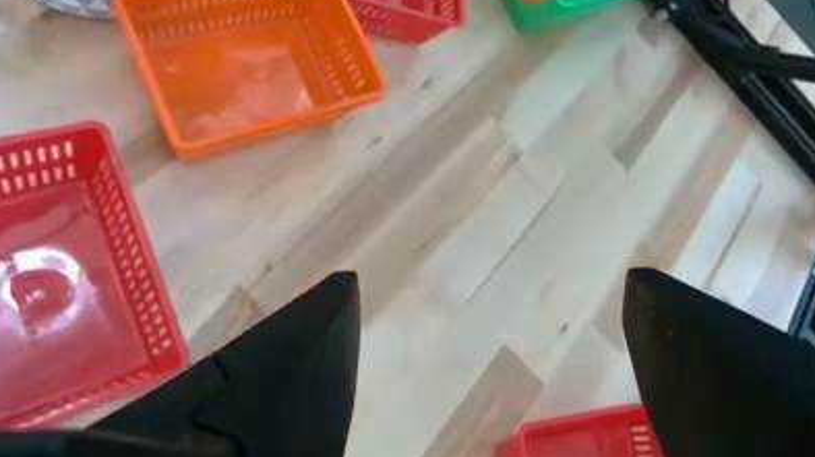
If the red basket at (21,267) were pushed to the left in the image, would it end up nearer the photo's centre?
(A) yes (B) no
=> (B) no
Was the camera aimed too far left to have the orange basket at (255,65) centred?
(A) no (B) yes
=> (A) no
